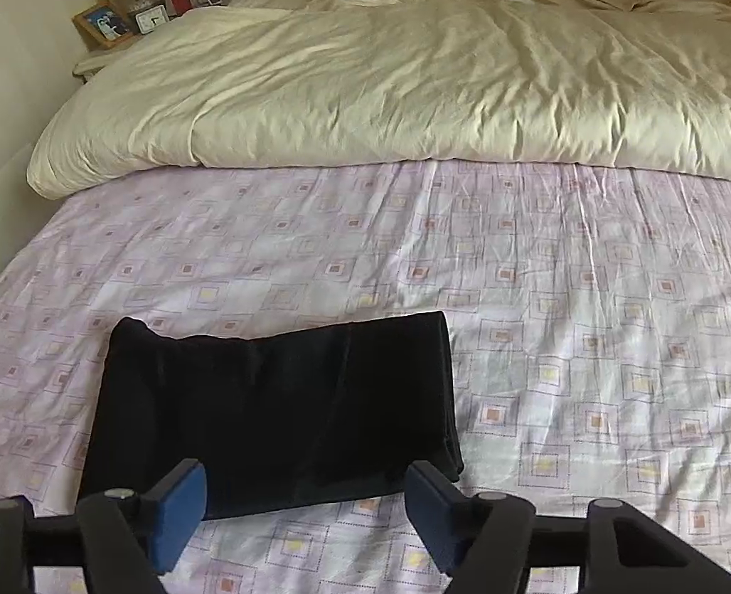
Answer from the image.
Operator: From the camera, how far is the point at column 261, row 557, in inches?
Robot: approx. 13.7 inches
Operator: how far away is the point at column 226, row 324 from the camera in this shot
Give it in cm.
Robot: approx. 52.4 centimetres
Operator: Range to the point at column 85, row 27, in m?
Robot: approx. 1.595 metres
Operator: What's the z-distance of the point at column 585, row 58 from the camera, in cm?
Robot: approx. 72.9 centimetres
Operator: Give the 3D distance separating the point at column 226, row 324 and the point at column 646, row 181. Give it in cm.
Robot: approx. 54.6 centimetres
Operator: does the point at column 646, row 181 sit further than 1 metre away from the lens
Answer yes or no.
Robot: no
